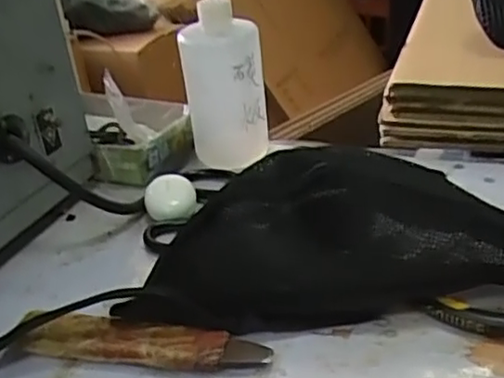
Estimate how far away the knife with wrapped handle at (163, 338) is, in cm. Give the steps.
Edge pixels: (26, 334), (272, 360)
Physical size ≈ 16.9 cm
Size in pixels = √((272 - 26)² + (360 - 334)²) = 247 px
Focal length ≈ 640 px
Distance from the camera = focal length × physical size / size in pixels = 640 × 16.9 / 247 = 43.8 cm
